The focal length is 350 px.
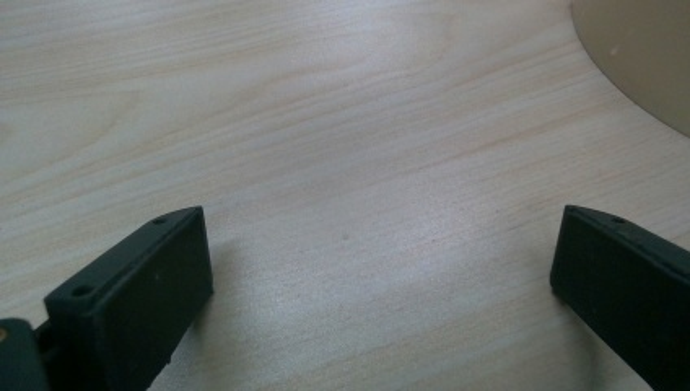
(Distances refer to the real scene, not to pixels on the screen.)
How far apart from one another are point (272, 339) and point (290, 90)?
0.333ft

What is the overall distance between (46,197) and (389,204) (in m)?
0.130

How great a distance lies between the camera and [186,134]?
14.5 cm

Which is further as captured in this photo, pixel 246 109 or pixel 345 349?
pixel 246 109

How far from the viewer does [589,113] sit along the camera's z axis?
152mm

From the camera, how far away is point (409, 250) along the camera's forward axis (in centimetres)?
12.5

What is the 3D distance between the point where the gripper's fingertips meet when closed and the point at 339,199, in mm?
24

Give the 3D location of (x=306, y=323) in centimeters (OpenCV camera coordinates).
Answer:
(-1.3, 4.2, 11.5)

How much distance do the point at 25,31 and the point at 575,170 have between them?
25.7 centimetres

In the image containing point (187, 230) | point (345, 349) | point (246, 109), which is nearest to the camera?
point (187, 230)

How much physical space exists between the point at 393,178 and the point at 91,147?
0.122m

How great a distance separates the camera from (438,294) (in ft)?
0.391

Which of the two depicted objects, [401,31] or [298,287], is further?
[401,31]

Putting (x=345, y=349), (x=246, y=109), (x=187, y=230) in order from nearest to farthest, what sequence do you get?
(x=187, y=230)
(x=345, y=349)
(x=246, y=109)

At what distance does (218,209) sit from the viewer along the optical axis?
0.132 m

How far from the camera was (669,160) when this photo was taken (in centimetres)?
14.2

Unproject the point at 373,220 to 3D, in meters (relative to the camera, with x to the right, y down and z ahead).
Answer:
(0.010, 0.009, 0.130)

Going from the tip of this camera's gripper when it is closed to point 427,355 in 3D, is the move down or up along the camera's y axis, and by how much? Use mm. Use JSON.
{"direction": "down", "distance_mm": 43}

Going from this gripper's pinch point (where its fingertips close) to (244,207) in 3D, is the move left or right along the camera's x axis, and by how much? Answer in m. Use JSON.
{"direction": "left", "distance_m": 0.047}

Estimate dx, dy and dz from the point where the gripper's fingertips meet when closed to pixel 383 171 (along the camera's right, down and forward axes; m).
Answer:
(0.005, -0.017, 0.025)

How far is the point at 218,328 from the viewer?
0.375 feet

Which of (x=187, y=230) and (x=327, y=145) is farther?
(x=327, y=145)

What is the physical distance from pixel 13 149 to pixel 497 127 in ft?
0.650

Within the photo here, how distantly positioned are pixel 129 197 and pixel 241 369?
76 millimetres

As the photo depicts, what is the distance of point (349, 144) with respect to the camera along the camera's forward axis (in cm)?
14.4

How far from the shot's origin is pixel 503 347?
0.112 metres

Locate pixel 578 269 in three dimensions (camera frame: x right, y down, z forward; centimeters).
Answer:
(5.7, 1.8, 8.6)
